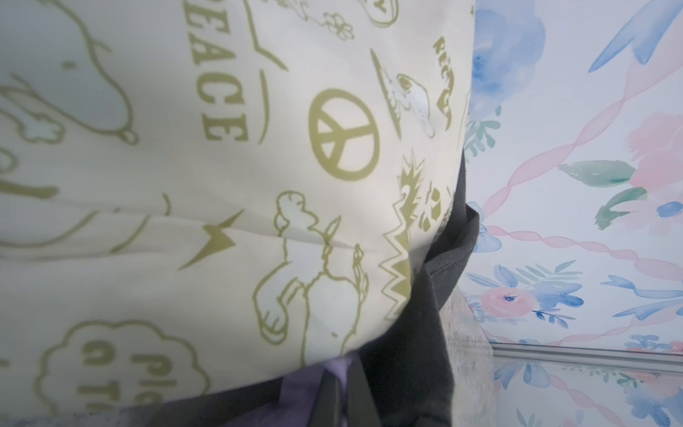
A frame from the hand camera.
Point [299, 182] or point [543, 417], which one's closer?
Point [299, 182]
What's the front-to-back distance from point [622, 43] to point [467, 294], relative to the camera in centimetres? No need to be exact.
41 centimetres
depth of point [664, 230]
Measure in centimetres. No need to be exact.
42 centimetres
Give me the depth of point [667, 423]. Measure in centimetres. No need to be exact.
58 centimetres
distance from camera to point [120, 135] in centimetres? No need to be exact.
7 centimetres
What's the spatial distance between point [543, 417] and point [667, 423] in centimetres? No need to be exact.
23 centimetres
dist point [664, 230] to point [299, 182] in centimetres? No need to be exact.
61 centimetres
